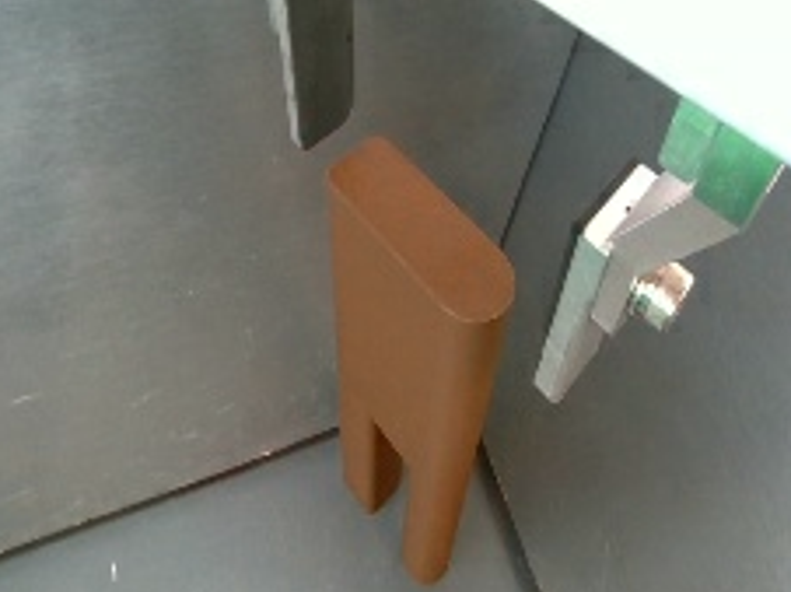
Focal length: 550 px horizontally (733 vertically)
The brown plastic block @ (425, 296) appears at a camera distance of 14.6cm.
